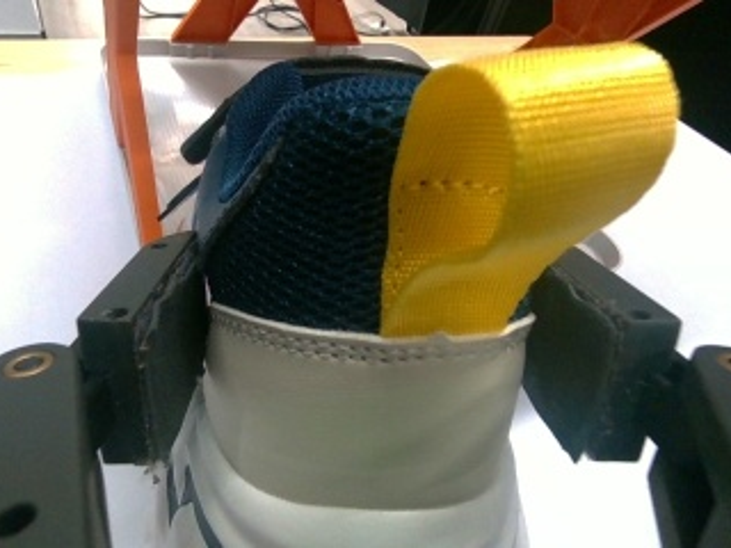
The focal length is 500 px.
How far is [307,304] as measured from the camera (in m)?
0.077

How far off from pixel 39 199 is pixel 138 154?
93 mm

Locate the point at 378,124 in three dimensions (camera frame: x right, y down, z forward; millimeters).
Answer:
(2, -20, 67)

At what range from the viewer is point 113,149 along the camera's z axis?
26.3 centimetres

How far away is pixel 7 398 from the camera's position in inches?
2.25

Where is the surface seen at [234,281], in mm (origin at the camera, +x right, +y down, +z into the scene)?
(-22, 1, 83)

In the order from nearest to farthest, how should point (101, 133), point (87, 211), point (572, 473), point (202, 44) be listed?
point (572, 473)
point (87, 211)
point (101, 133)
point (202, 44)

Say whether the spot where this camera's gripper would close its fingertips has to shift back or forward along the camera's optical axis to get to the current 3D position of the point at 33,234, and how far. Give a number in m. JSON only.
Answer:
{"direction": "forward", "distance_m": 0.100}

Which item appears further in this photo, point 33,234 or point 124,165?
point 124,165

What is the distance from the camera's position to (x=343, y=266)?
74 millimetres

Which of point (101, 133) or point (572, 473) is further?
point (101, 133)

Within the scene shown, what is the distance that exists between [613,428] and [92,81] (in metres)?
0.343

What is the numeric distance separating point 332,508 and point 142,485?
10.1cm

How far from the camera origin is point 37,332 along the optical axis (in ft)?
0.596

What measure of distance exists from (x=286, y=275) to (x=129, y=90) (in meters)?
0.141

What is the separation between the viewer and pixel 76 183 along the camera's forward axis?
0.785 ft

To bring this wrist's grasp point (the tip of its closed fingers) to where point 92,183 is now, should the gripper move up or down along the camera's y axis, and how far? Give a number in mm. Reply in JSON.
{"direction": "up", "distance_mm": 48}

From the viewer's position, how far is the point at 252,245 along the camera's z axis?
0.257 feet

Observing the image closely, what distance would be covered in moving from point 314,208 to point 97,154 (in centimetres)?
23.8

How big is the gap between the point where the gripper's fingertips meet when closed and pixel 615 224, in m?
0.259

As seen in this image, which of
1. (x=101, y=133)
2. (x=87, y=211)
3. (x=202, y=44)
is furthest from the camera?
(x=202, y=44)

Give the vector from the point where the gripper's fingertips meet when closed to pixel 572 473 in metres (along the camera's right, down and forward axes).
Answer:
(0.078, 0.074, 0.084)

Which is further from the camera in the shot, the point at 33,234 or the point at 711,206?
the point at 711,206

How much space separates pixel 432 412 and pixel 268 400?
2.7 cm

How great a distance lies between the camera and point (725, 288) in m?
0.299

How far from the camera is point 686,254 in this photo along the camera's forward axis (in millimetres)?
314

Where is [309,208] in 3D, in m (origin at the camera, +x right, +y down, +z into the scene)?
(-0.008, -0.010, 0.072)
